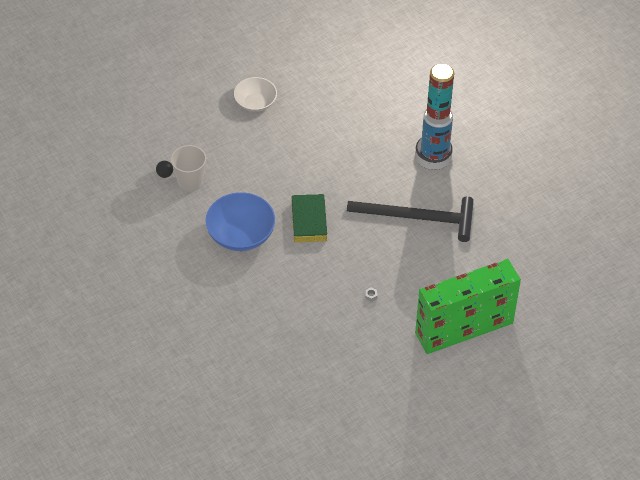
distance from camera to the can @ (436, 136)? 393cm
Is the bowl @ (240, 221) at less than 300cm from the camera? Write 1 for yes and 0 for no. 0
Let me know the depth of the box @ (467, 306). 364cm
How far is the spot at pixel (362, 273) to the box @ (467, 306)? 31cm
